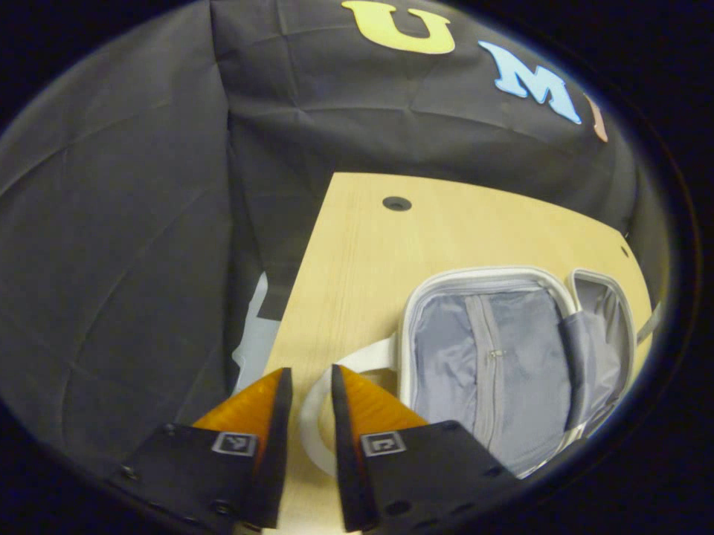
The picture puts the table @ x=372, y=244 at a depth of 41.9 cm.
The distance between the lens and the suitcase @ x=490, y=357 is 22.7 cm.
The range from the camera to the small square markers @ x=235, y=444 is 4.9 cm.
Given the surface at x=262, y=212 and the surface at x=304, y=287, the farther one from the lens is the surface at x=262, y=212.
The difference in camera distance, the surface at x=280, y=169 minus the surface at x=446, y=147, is 15.4 cm.
